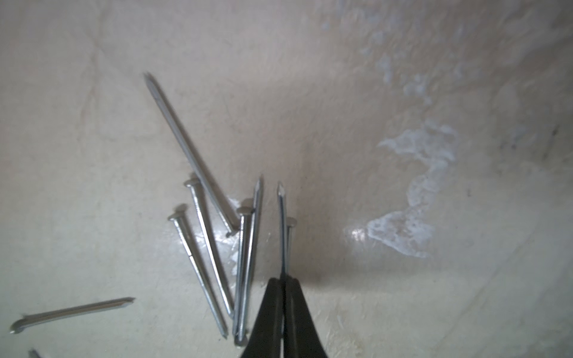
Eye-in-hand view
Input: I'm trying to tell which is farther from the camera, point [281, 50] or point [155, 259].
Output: point [155, 259]
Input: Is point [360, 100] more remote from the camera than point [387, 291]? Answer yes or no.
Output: no
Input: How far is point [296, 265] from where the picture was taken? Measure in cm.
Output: 10.4 cm
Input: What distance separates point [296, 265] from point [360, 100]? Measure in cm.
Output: 7.9 cm
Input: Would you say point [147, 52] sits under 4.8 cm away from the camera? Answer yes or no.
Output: no
